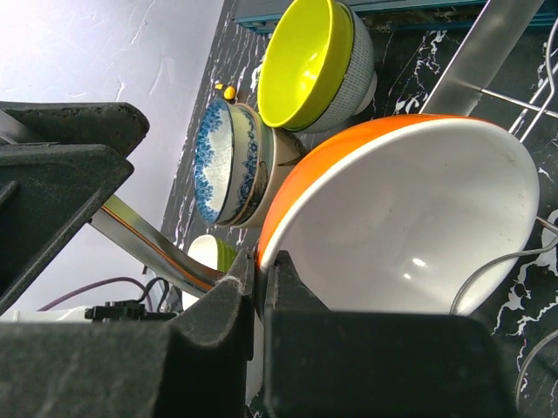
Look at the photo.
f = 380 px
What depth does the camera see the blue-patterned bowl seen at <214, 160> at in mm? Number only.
406
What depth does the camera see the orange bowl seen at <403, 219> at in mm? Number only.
165
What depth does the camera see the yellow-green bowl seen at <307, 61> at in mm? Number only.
350
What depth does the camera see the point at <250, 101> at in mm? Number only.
549
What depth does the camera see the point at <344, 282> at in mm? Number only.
171
